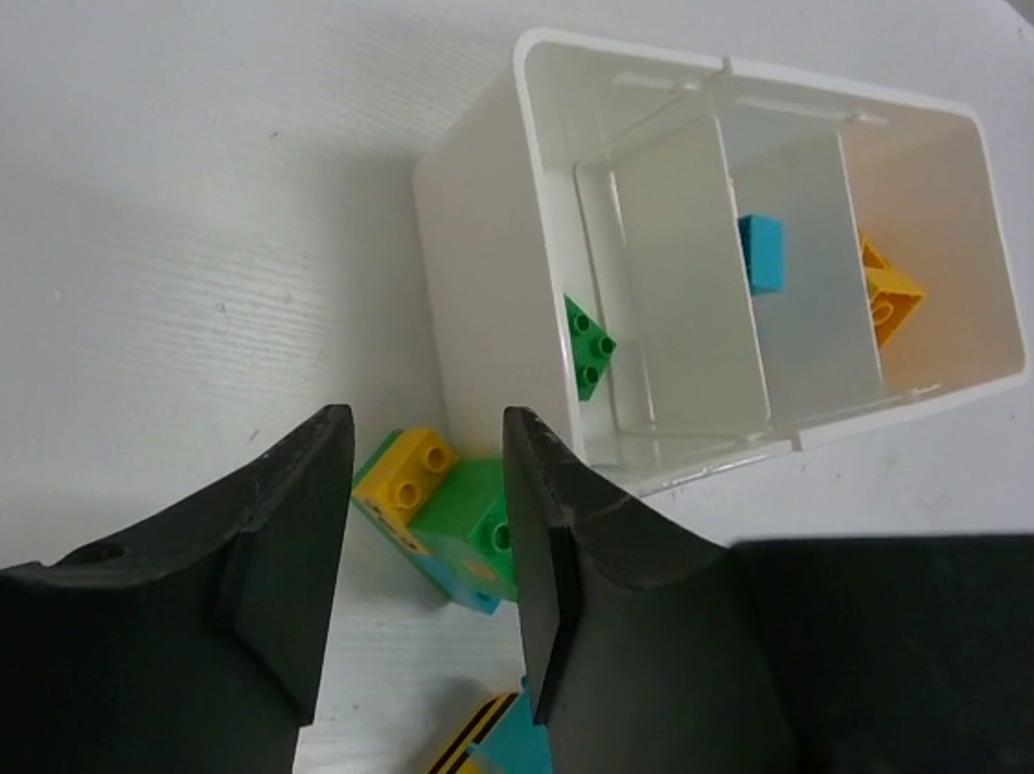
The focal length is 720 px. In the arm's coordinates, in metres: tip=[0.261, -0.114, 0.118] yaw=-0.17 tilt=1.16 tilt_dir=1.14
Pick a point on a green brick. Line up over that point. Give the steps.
Green brick: at (464, 530)
Going straight down, the gripper lands at: (277, 449)
Gap right in the image: about 0.039 m
Gap up in the image: about -0.026 m
Image right, in the arm's axes = (cos(yaw), sin(yaw)) = (cos(-0.17), sin(-0.17)) = (0.986, -0.169)
Image up, in the arm's axes = (-sin(yaw), cos(yaw)) = (0.169, 0.986)
Move = gap right * image right + gap up * image up = 0.039 * (0.986, -0.169) + (-0.026) * (0.169, 0.986) = (0.034, -0.032) m
Goal = tip + move = (0.261, -0.114) + (0.034, -0.032) = (0.295, -0.146) m
Length of the move = sqrt(0.034^2 + (-0.032)^2) = 0.047 m
Lined up already (within 0.02 m)? 0.047 >= 0.02, so no
